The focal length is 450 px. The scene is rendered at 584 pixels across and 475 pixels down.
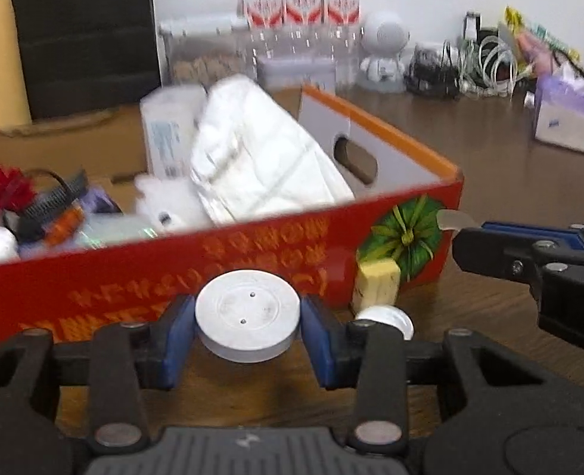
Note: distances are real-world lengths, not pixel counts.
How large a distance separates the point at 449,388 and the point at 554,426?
0.03 metres

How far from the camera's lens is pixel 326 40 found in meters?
0.64

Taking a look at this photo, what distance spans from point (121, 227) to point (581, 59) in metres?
1.09

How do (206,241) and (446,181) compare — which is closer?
(206,241)

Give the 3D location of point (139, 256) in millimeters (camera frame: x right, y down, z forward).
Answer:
(-63, 9, 179)

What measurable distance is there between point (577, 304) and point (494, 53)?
2.346 ft

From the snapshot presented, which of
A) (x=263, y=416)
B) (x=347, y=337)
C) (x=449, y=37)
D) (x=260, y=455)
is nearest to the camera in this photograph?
(x=260, y=455)

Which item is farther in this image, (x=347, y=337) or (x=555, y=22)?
(x=555, y=22)

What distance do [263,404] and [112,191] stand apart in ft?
0.84

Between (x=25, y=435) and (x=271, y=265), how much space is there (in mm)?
159

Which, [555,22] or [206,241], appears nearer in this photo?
[206,241]

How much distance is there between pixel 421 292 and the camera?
0.854ft

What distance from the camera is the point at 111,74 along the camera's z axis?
20.56 inches

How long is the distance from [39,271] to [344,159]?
255 mm

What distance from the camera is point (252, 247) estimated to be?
19.8 cm

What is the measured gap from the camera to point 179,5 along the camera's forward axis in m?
0.60

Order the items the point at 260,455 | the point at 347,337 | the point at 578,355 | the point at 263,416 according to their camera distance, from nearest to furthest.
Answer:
1. the point at 260,455
2. the point at 347,337
3. the point at 263,416
4. the point at 578,355

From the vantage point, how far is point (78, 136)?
0.35 m

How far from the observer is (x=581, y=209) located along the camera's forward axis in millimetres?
350

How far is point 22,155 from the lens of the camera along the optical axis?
13.25 inches

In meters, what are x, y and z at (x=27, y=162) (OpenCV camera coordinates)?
(-0.233, -0.063, 0.341)

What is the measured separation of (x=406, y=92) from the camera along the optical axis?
68.6 centimetres

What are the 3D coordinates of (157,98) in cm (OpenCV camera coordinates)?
(-10.6, -10.8, 32.7)
